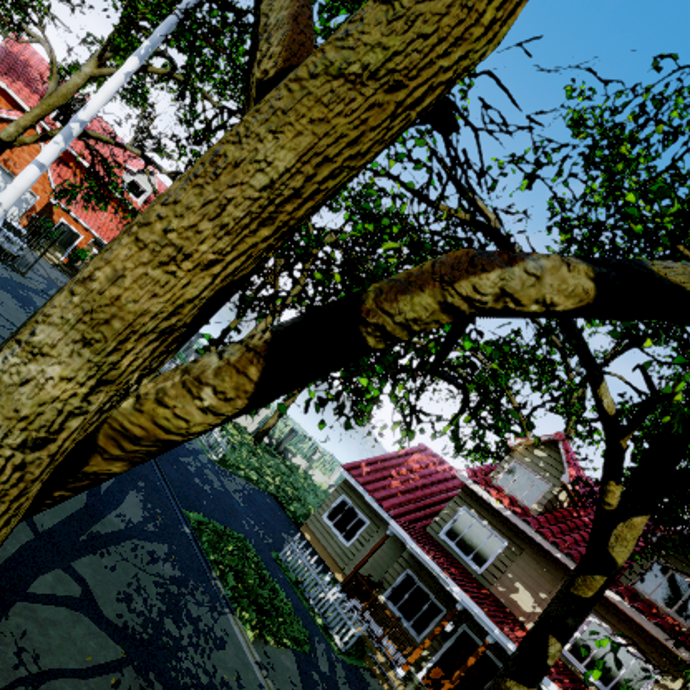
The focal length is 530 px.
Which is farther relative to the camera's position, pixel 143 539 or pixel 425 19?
pixel 143 539

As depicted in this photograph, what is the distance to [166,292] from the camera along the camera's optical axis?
1887 millimetres

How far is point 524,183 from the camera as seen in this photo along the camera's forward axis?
27.7ft

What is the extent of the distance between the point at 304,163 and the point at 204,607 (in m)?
11.3

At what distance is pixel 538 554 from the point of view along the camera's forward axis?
17.1m

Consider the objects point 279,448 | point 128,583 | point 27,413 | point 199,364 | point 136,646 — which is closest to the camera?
point 27,413

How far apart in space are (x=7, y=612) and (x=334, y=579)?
1529 centimetres

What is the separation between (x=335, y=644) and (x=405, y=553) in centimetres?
513

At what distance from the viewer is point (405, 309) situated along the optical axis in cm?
235

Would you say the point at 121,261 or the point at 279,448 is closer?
the point at 121,261

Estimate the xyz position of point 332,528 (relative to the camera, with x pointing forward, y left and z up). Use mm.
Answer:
(22344, 610, -7864)

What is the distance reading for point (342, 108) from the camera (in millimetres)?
1950

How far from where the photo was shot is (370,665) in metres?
15.2

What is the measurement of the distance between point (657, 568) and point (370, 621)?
8.35 metres

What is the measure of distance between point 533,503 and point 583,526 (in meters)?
1.71

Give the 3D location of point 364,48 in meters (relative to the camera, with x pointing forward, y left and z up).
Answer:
(1.97, -0.06, 1.05)

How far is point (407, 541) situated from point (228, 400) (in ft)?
53.9

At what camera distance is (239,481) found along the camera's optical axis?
2184cm

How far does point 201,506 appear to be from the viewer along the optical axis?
1592cm

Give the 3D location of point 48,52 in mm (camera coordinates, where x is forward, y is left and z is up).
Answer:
(17303, 9906, 9718)

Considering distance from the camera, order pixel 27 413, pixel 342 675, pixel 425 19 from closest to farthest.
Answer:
pixel 27 413
pixel 425 19
pixel 342 675

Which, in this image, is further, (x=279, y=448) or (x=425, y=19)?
(x=279, y=448)

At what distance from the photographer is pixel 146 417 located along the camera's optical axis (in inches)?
83.5
